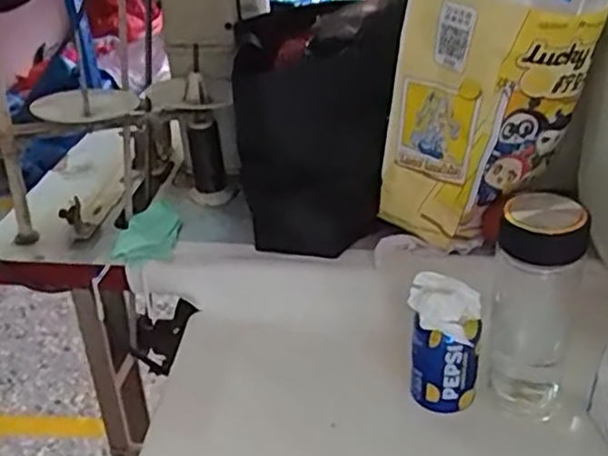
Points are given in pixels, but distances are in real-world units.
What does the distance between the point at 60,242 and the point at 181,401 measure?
0.284 metres

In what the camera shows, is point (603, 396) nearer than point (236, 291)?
Yes

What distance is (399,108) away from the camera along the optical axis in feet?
2.686

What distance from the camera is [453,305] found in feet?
2.121

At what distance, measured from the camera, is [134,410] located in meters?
1.334

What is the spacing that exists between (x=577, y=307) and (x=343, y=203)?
33.3 cm

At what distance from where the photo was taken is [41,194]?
1.101 m

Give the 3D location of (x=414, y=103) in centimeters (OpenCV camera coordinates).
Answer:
(12.4, -14.0, 79.8)

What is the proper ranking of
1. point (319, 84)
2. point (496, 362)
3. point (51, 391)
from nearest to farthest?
point (496, 362) → point (319, 84) → point (51, 391)

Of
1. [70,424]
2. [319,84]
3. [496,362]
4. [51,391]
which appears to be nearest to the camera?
[496,362]

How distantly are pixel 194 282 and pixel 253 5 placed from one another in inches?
14.47

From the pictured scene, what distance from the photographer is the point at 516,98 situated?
763 mm

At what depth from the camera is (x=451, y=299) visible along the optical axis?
2.124ft

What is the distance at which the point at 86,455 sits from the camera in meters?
1.631

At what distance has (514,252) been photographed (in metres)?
0.609

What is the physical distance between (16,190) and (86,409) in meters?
1.003

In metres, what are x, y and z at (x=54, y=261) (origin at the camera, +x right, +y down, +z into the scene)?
(-0.306, 0.041, 0.896)

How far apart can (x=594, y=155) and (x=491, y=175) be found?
0.130m

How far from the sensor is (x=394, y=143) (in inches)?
33.12

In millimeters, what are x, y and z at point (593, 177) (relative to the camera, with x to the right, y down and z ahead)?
(349, -61, 853)

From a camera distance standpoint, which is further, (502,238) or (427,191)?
(427,191)

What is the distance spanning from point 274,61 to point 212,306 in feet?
1.043

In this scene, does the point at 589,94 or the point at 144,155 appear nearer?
the point at 589,94
